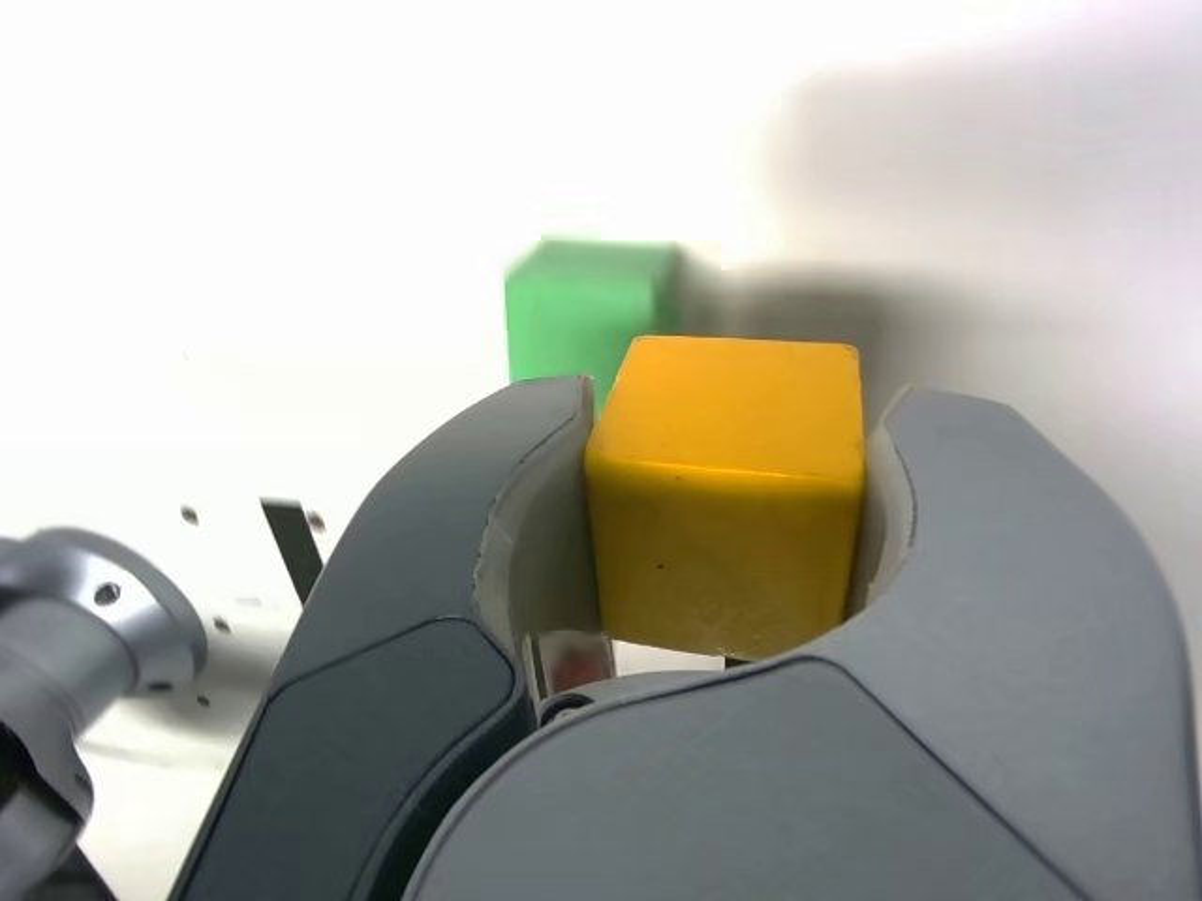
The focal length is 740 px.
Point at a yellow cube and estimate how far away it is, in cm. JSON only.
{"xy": [724, 460], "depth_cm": 9.9}
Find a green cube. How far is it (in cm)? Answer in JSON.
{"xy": [583, 299], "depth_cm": 18.2}
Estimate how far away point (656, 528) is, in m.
0.105
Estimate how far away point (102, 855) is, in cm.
53.6
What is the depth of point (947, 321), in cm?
20.4
